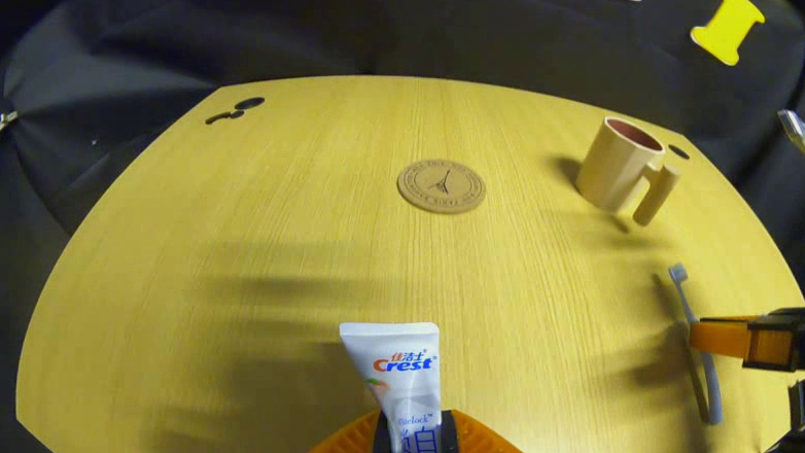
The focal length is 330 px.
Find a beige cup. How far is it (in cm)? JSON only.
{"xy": [624, 158], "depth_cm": 27.3}
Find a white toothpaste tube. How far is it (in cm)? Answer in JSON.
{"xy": [391, 348], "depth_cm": 11.9}
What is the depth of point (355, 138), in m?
0.37
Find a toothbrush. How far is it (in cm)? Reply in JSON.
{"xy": [674, 271], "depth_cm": 26.6}
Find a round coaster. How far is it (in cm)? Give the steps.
Location: (442, 185)
Edges: (398, 186), (484, 186)
Size in the image = 484 - 398 = 86 px
True size ≈ 9.0 cm
Depth = focal length × true size / size in the image = 330 × 9.0 / 86 = 34.5 cm
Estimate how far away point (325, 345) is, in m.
0.22
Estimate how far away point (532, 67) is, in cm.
46.8
